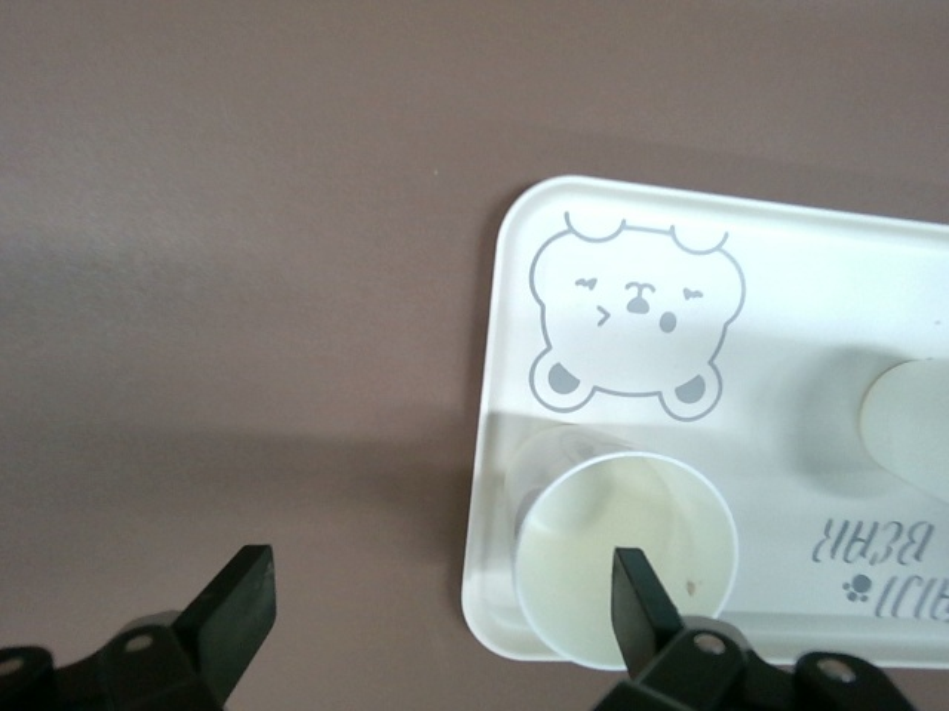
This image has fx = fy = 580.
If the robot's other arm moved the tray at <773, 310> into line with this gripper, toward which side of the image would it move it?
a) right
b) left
b) left

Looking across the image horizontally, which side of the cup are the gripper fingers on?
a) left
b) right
a) left

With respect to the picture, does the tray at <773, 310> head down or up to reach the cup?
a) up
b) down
b) down

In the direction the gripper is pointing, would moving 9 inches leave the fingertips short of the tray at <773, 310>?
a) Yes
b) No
b) No

